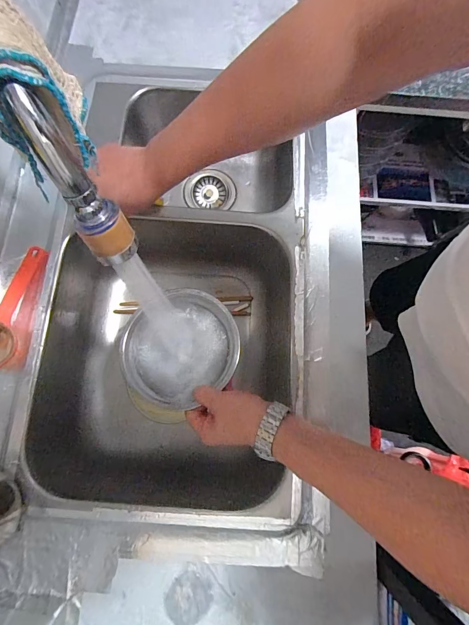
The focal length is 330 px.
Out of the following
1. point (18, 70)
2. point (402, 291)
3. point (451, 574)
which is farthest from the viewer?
point (402, 291)

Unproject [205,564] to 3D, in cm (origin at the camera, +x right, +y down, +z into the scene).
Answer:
(-3.8, 31.8, 44.9)

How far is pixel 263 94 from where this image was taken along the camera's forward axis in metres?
0.250

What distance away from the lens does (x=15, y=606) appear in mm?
402

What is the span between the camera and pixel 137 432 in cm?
61.4

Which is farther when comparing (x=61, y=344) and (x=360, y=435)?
(x=61, y=344)

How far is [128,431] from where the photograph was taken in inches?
23.91

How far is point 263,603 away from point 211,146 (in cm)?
53.9

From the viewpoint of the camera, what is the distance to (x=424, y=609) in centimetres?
35.7

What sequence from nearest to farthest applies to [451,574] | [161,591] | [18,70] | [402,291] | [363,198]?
[18,70] → [451,574] → [161,591] → [402,291] → [363,198]

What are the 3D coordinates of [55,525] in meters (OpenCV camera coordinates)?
(-0.233, 0.273, 0.443)

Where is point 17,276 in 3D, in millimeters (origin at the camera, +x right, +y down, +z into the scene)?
(-323, -56, 476)

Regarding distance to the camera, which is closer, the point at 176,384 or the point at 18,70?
the point at 18,70

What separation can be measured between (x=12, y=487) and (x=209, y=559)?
268 millimetres

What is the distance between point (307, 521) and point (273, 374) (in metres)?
0.243

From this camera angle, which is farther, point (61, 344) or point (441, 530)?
point (61, 344)

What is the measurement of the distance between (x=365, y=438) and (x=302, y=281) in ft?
0.774

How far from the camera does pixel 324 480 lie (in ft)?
1.113

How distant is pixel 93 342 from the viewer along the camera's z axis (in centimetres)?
63.5

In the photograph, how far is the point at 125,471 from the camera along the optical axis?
0.524 meters

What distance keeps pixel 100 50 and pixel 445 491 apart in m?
0.834

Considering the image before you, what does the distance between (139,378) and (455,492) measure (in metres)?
0.369

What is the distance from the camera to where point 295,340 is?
1.642 feet
